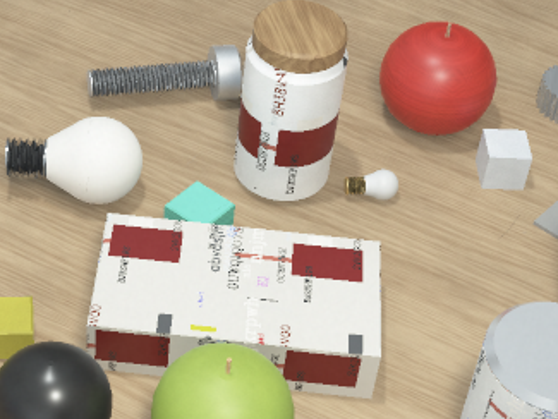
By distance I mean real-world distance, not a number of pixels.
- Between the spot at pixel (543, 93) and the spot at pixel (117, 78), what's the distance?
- ~29.8 centimeters
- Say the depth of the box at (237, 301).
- ~87.4 centimeters
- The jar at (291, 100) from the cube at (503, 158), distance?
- ~16.3 centimeters
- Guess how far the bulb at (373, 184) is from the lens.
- ~99.1 centimeters
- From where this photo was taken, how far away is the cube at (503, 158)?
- ~100.3 centimeters
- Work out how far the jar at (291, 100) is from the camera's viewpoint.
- ~92.6 centimeters
